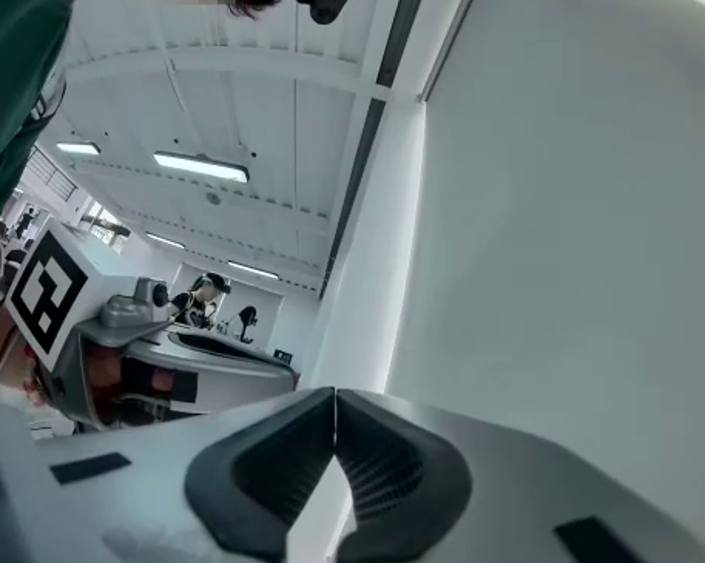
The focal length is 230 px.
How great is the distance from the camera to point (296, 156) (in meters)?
1.77

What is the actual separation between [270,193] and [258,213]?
383 mm

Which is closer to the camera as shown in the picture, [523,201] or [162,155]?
[523,201]

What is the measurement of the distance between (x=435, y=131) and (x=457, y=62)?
26.3cm

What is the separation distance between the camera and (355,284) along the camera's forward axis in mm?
716

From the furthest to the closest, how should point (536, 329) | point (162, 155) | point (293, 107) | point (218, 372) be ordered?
point (162, 155) > point (293, 107) > point (536, 329) > point (218, 372)

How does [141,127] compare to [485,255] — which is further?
[141,127]

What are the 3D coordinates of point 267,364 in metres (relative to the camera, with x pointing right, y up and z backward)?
(-0.054, -0.054, -0.141)

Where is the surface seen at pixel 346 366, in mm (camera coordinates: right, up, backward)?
(-16, -239, -640)

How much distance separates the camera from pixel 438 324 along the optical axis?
1.406 feet

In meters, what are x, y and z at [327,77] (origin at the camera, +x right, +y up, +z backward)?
(-0.128, 1.133, -1.036)

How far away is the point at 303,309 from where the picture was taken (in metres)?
4.38

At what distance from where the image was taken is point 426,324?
1.576 feet

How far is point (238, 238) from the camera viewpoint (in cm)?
327.1

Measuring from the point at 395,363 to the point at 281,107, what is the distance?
5.732ft

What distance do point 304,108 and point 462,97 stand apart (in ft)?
4.14

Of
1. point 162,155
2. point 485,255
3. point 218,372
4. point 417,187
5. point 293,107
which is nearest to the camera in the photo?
point 218,372

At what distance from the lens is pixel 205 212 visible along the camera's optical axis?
2752 mm

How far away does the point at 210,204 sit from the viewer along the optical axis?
2.55 m

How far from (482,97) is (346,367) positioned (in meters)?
0.76

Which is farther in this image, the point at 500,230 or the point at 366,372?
the point at 366,372

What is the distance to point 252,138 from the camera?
1650 millimetres

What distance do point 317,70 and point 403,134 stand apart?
721 mm
